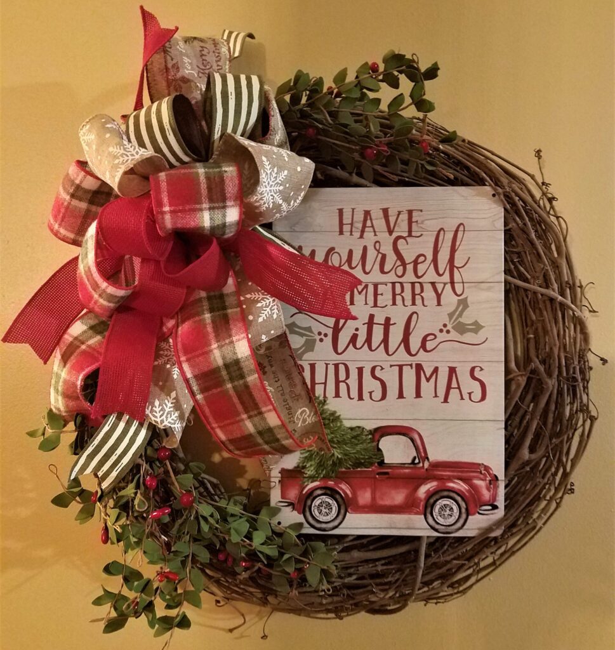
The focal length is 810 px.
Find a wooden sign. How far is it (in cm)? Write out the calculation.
Position in the image: (407, 358)
Opposite edges: (407, 190), (407, 533)
Size in pixels = 533 − 190 = 343 px
Real size ≈ 31.5 cm
Depth = focal length × real size / size in pixels = 810 × 31.5 / 343 = 74.4 cm
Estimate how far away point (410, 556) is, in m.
0.748
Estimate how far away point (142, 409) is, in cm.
65.6
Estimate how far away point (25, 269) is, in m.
0.796
